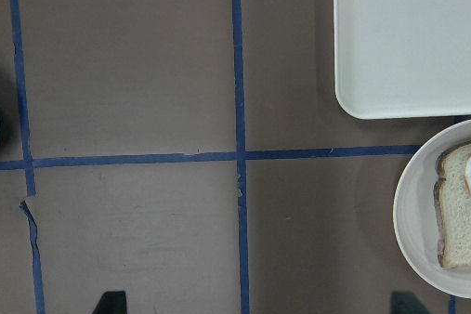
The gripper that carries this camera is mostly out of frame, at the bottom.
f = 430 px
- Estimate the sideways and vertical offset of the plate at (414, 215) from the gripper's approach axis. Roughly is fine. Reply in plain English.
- The gripper should go 20 centimetres to the right and 5 centimetres down.
